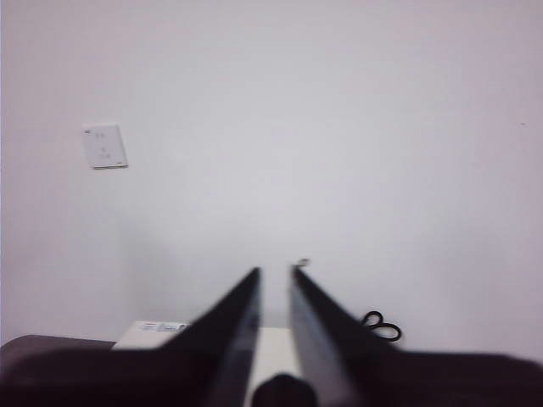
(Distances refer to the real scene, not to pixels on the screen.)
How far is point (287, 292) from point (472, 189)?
429 millimetres

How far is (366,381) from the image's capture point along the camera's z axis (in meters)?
0.061

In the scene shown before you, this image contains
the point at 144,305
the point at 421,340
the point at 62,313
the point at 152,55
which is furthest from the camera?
the point at 62,313

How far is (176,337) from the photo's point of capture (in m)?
0.084

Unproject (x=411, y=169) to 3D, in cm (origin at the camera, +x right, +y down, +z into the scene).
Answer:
(24.8, -6.2, 71.6)

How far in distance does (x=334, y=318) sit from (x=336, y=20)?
675 millimetres

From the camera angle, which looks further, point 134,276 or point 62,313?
point 62,313

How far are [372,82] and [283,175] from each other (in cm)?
23.9

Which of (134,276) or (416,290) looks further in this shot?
(134,276)

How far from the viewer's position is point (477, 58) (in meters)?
0.639

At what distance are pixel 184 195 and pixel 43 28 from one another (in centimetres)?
44.1

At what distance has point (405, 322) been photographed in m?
0.812

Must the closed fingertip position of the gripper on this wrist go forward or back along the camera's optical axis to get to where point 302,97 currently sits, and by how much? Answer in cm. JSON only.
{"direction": "forward", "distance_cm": 58.6}

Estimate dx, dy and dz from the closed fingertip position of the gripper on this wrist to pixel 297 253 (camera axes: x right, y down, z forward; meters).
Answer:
(0.041, 0.085, 0.683)

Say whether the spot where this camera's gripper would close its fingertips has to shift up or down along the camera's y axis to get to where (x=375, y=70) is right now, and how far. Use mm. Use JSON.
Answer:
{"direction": "up", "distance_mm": 259}

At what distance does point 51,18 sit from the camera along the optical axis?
772 mm

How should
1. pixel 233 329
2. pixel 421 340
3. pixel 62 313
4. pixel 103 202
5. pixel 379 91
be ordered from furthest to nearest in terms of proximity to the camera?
1. pixel 62 313
2. pixel 103 202
3. pixel 421 340
4. pixel 379 91
5. pixel 233 329

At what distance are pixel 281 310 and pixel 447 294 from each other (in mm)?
352

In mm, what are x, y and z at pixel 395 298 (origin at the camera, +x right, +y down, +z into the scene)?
(245, 200, 800)

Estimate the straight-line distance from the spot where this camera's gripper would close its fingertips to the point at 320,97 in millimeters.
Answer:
624

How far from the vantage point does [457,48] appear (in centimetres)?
64.1

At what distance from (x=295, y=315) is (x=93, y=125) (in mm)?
840

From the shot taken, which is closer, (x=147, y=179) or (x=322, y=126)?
(x=322, y=126)

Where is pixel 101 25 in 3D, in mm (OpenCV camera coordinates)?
(-348, -349, 755)

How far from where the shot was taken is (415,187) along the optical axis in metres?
0.724

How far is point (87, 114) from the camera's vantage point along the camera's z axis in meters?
0.821

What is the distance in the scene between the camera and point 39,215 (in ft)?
3.049
